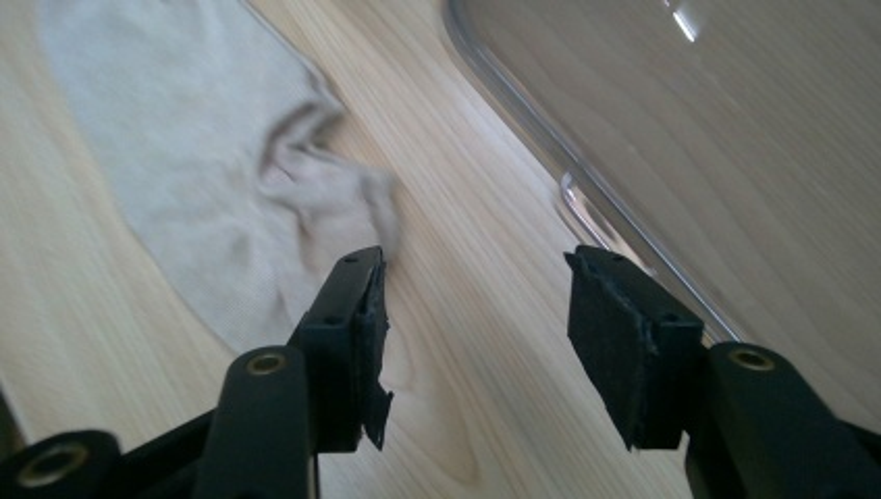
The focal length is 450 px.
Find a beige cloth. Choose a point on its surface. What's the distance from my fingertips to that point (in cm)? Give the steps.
Where the fingertips would meet: pixel (475, 275), depth ≈ 11.2 cm
Beige cloth: pixel (202, 104), depth ≈ 17.7 cm
Ahead = object depth − fingertip depth = 17.7 − 11.2 = 6.5 cm
Right of the fingertips ≈ -10.2 cm
Down from the fingertips ≈ -6.3 cm
Straight-line distance = √(ahead² + right² + down²) = √(6.5² + (-10.2)² + (-6.3)²) = 13.6 cm
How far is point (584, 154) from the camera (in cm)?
16.7
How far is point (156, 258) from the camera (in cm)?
16.5
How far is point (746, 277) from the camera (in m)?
0.16
